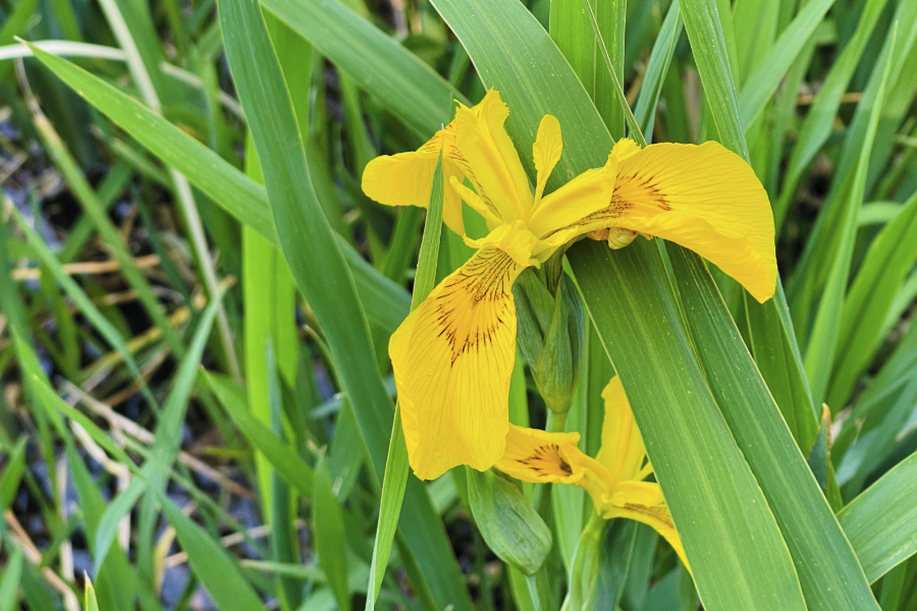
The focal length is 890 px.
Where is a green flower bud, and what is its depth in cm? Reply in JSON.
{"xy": [550, 336], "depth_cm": 20.6}
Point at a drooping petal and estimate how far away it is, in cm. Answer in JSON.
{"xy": [462, 359], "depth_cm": 18.9}
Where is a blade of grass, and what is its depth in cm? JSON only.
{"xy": [219, 181], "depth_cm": 25.0}
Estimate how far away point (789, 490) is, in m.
0.195
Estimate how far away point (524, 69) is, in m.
0.207
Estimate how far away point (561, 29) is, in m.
0.212
